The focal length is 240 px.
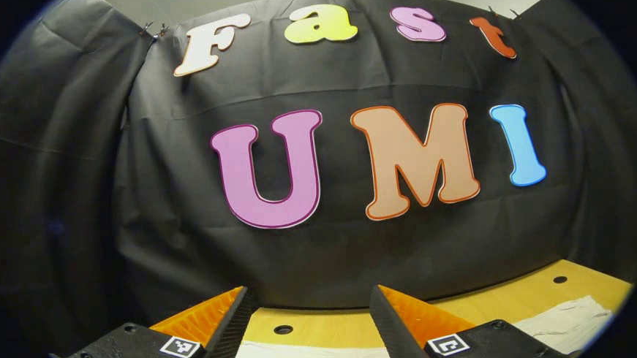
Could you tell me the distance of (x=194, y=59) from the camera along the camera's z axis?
2.036ft

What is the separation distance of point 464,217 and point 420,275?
0.680 ft

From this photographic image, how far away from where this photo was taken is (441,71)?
1.811ft

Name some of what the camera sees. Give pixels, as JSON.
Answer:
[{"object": "desk", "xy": [501, 304]}]

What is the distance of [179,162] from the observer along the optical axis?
0.583 m

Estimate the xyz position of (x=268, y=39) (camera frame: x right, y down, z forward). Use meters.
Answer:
(-0.149, -0.495, 0.598)

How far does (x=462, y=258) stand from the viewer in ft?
1.677

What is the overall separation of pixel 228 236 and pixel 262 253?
4.11 inches

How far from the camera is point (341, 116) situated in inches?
22.00

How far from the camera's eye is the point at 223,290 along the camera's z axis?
597 millimetres

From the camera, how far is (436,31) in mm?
557

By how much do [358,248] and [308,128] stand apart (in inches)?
13.85

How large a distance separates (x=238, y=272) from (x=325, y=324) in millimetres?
293

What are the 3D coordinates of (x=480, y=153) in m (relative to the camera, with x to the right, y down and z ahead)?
(0.444, -0.086, 0.526)

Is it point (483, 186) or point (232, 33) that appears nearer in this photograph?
point (483, 186)

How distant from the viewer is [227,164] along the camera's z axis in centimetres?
56.9
